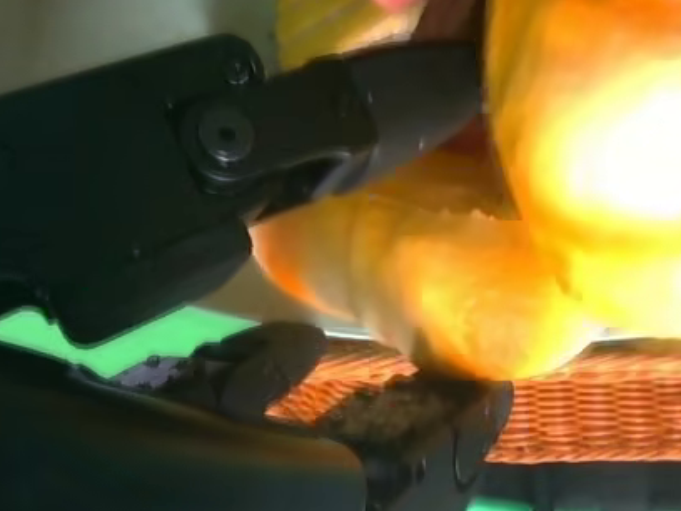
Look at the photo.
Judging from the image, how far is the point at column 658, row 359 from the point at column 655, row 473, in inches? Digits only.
24.6

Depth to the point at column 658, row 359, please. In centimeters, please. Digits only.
22.5

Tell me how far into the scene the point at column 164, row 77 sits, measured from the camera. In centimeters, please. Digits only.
8.2

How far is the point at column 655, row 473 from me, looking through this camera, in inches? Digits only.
29.3

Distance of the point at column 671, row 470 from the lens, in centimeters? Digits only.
73.8

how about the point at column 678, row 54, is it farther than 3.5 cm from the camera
Yes.

